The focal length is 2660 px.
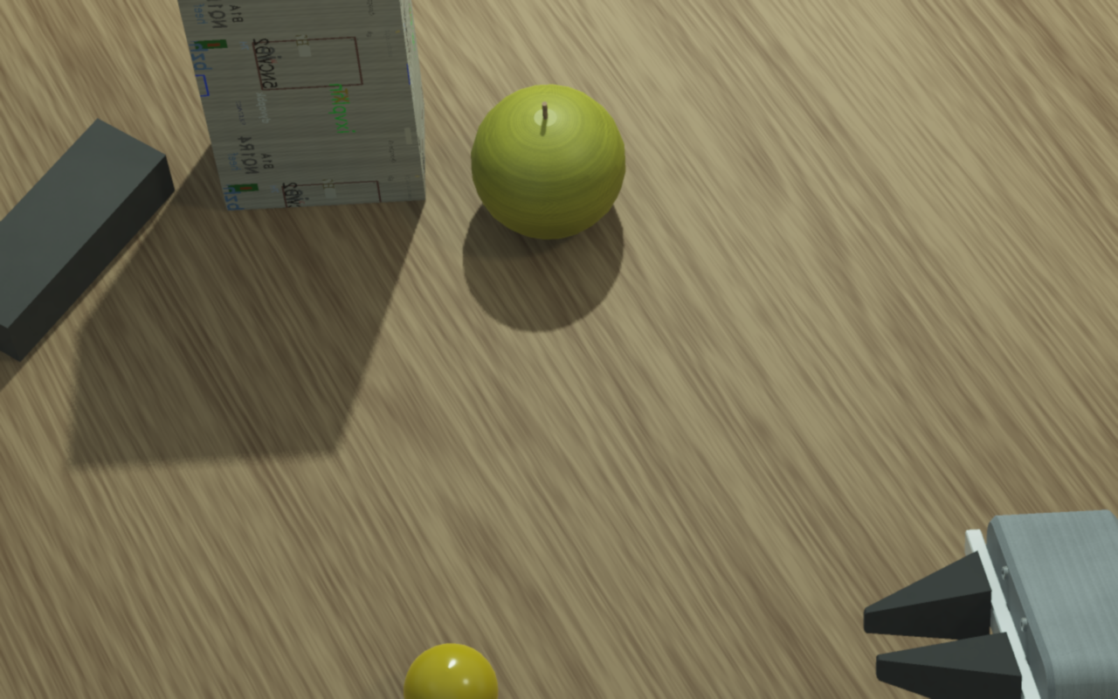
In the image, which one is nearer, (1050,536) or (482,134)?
(1050,536)

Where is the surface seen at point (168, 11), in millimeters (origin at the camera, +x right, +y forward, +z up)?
(-199, 1354, 172)

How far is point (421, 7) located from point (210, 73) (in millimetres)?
183

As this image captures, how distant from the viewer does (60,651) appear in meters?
1.16

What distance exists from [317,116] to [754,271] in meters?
0.22

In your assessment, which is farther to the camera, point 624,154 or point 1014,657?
point 624,154

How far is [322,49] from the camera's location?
1.19 meters

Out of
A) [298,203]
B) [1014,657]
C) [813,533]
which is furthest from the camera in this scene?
[298,203]

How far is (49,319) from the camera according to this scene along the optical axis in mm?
1244

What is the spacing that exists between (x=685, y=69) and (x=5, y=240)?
0.34 metres

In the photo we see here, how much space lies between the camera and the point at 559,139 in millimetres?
1217

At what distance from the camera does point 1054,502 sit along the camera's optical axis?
1.18 metres

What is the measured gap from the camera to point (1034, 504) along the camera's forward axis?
1.18 meters

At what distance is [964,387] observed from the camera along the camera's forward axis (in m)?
1.21

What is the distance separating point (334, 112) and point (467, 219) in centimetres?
9.2

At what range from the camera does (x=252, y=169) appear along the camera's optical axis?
1.26 metres

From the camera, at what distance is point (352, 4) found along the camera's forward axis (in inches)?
45.70

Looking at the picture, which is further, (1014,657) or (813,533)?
(813,533)

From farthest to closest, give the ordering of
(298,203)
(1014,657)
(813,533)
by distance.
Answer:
1. (298,203)
2. (813,533)
3. (1014,657)

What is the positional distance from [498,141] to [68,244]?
0.21 meters

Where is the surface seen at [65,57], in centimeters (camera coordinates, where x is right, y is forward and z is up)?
(-24.9, 134.0, 14.7)

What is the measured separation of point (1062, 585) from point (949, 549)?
218 millimetres

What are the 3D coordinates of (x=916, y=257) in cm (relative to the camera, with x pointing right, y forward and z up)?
(16.9, 125.4, 4.3)
